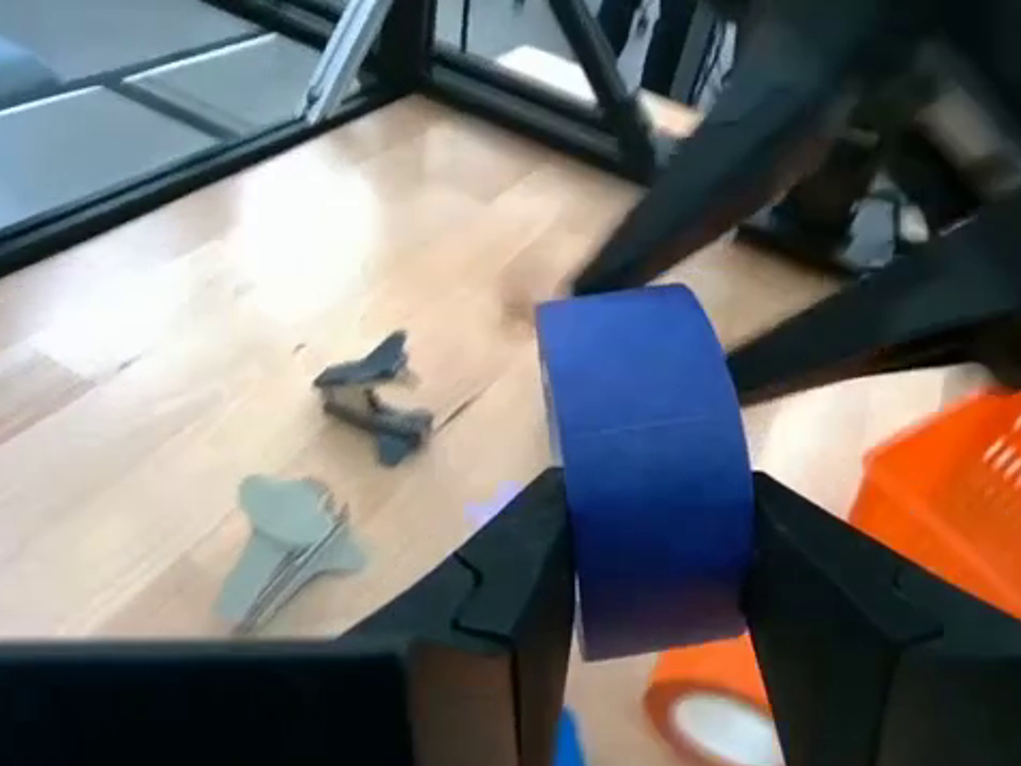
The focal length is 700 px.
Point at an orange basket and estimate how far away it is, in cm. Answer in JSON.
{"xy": [1013, 496], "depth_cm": 38.1}
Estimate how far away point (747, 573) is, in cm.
9.5
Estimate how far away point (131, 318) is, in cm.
34.3
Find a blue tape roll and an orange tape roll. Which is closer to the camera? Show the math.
Blue tape roll: at (650, 449), depth ≈ 9.2 cm
Orange tape roll: at (698, 726), depth ≈ 24.8 cm
Depths: 9.2 < 24.8
Answer: blue tape roll
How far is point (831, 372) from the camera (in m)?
0.117
